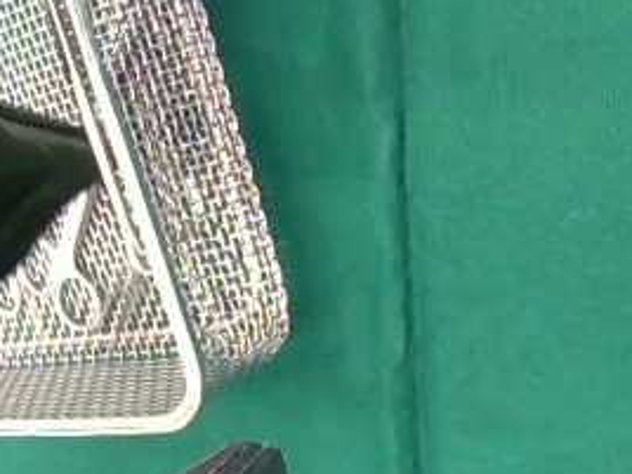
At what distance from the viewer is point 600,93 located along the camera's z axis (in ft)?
0.925

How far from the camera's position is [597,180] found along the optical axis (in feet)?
0.950

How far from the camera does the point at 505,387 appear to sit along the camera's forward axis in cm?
33.1

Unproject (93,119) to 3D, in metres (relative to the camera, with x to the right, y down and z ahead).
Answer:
(-0.078, -0.041, 0.357)

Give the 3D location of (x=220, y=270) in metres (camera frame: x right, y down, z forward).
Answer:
(-0.033, 0.012, 0.344)

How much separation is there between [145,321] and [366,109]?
0.161 metres

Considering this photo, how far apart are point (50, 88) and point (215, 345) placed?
158mm

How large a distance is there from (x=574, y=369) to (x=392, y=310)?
0.243 ft

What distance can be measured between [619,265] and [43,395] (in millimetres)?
270

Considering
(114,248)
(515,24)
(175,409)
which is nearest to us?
(515,24)

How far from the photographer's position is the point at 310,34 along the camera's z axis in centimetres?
34.2

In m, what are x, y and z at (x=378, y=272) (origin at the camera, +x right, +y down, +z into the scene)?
(0.024, 0.013, 0.351)

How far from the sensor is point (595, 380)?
30.8 cm

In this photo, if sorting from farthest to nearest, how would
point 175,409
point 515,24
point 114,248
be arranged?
point 114,248
point 175,409
point 515,24

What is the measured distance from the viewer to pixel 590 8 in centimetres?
27.7

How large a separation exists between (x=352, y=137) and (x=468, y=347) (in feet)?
0.284

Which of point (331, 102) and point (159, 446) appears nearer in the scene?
point (331, 102)

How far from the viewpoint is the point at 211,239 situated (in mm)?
342

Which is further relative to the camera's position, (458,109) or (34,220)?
(34,220)

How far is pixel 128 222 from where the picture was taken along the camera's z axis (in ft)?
1.223

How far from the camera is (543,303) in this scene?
31.3cm

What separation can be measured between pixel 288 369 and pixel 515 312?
112 mm

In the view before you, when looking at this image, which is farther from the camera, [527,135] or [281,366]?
[281,366]
